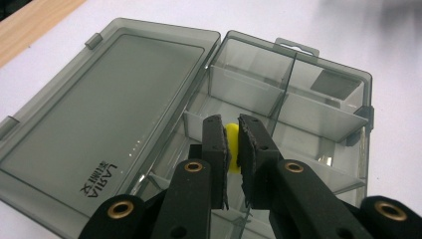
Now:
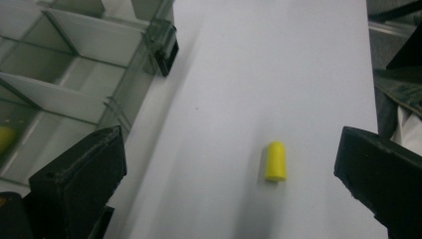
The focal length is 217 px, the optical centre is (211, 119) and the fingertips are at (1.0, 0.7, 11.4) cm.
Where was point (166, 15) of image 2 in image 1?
[368, 101]
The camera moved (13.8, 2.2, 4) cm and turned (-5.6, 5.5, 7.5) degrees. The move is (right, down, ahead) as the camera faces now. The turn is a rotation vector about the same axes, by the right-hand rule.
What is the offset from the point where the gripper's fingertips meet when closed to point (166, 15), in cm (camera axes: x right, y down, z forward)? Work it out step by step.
Same point in image 1: (368, 101)
Lens distortion: small
Corrected for the turn = (368, 101) rotated by (5.6, -5.5, -7.5) degrees = (336, 63)
Shift in x = 336 - 166 = 170 px
Pixels from centre = 336 - 211 = 125 px
Depth = (focal length * move right - pixels from centre * move ahead) / shift = (217 * 13.8 - 125 * 4) / 170 = (2994.6 - 500) / 170 = 2494.6 / 170 = 14.7 cm
Right of the camera = (x - centre x) * depth / focal length = (166 - 211) * 14.7 / 217 = -3.0 cm
Down from the camera = (y - centre y) * depth / focal length = (15 - 119) * 14.7 / 217 = -7.0 cm
From the fingertips = (right, down, depth) - fingertips = (-3.0, -7.0, 14.7) - (1.0, 0.7, 11.4) = (-4.0, -7.7, 3.3) cm
If I closed now, would that point be between the fingertips? no
